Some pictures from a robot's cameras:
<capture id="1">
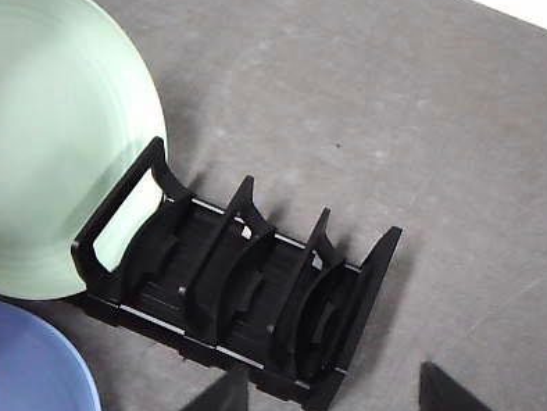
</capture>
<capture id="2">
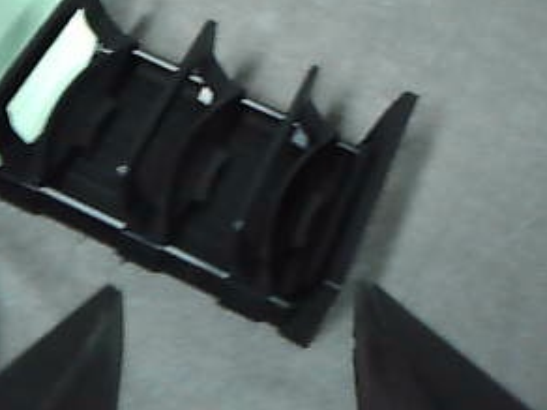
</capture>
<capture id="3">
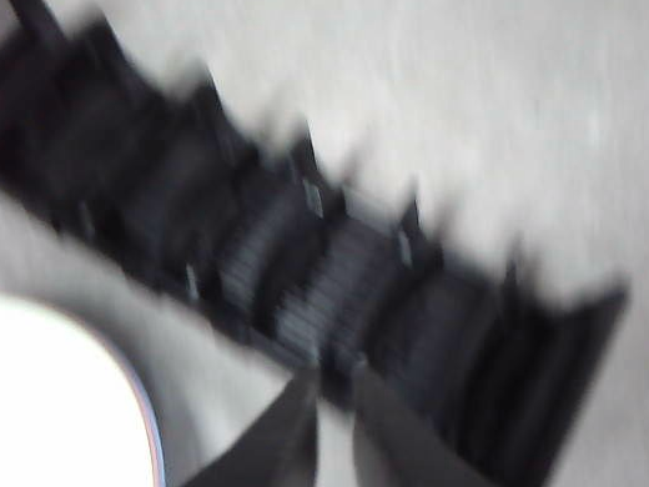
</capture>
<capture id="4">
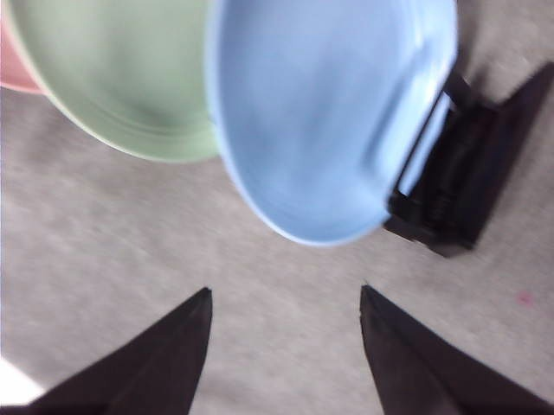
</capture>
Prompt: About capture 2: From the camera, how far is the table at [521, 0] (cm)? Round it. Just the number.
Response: 57

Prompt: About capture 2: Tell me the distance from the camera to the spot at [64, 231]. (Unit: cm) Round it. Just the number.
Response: 44

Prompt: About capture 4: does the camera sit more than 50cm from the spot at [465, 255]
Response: No

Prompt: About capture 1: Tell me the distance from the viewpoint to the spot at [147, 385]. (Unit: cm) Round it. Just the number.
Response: 42

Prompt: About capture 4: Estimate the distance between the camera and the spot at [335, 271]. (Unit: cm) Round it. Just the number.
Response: 30

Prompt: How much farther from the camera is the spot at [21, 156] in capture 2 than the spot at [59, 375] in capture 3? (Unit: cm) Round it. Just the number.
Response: 10

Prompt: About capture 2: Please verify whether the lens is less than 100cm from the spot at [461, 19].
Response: Yes

